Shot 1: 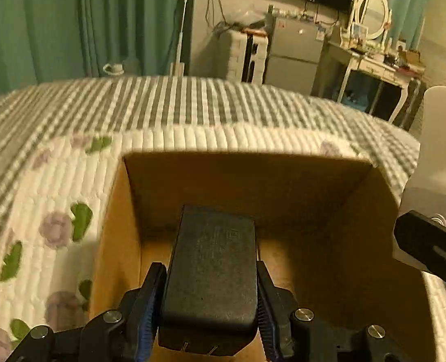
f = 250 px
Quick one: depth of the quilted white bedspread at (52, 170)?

10.7 inches

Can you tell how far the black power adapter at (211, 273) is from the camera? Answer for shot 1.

3.7 inches

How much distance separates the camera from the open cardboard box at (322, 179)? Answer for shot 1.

8.1 inches

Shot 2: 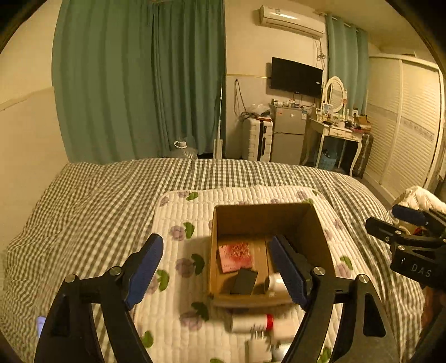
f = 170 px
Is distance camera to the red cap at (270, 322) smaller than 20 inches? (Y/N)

Y

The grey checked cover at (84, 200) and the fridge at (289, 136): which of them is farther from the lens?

The fridge

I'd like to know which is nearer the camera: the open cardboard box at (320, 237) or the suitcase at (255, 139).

The open cardboard box

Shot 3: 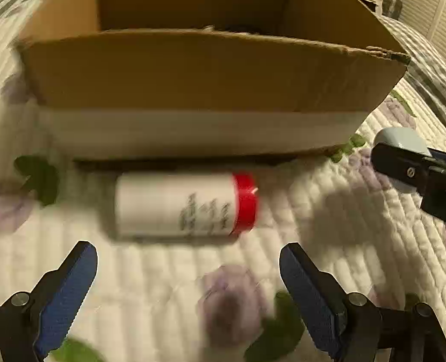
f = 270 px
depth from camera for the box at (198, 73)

4.2 inches

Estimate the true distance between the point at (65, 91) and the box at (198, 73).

2.4 inches

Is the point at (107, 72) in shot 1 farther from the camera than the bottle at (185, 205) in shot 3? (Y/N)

Y

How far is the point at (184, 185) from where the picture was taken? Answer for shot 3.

5.5 inches

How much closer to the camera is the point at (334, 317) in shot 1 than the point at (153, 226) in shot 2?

8.0 inches

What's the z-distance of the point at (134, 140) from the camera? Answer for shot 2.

60.4 inches

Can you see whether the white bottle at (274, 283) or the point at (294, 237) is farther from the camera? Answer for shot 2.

The point at (294, 237)

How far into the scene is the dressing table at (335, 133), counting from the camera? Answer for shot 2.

64.8 inches

